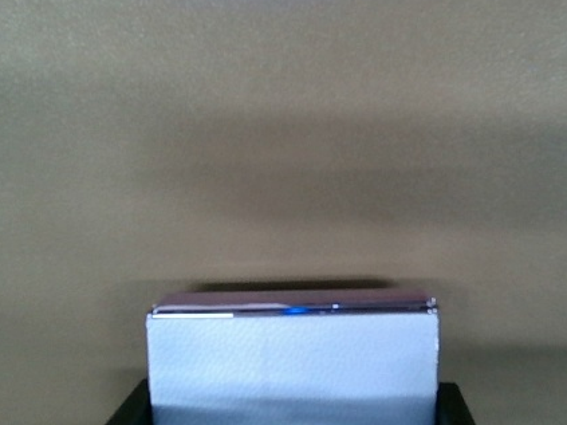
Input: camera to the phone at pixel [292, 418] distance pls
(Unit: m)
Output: 0.134 m
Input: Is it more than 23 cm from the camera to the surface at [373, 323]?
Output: No
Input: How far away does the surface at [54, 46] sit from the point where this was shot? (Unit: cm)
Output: 14.4 cm
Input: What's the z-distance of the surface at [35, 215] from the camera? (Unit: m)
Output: 0.154 m
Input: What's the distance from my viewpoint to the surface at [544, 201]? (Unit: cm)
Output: 14.8 cm
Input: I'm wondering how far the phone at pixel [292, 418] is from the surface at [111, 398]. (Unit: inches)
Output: 2.5 in
